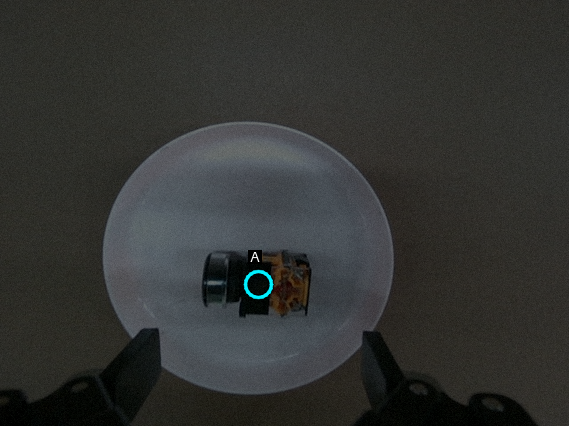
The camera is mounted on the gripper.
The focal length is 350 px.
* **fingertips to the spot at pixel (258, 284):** Left 1 centimetre, up 1 centimetre and forward 4 centimetres.
